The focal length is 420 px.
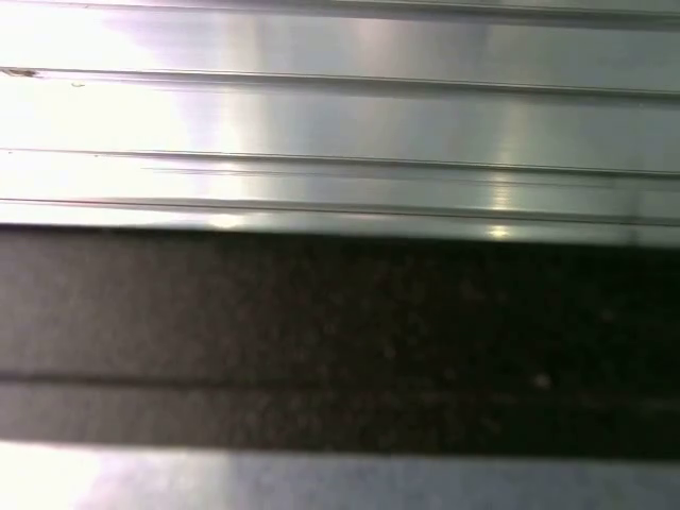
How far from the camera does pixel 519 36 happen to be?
0.20 m

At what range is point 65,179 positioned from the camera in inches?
8.54

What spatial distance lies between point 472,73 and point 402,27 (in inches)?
1.59

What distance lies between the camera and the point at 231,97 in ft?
0.67

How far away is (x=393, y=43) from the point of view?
0.653ft

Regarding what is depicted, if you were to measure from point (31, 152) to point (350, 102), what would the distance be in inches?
6.54

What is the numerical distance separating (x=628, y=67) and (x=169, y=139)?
0.22 metres

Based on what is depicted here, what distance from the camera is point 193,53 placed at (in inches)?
7.86

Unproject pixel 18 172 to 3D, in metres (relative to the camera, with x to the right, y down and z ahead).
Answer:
(-0.167, -0.046, 0.216)

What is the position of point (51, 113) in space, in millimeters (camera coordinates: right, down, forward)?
(-145, -74, 209)

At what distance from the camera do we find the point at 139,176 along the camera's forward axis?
21.5 centimetres

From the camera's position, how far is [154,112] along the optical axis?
205 millimetres

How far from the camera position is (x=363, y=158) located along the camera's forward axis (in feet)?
0.68

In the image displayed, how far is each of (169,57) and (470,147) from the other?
0.15 m

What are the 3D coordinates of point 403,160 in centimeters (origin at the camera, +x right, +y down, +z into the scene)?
(3.1, -4.9, 20.7)

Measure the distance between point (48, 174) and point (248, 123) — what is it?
11.0 centimetres

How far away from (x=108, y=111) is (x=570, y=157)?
230 millimetres

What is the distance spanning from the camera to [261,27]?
200 mm
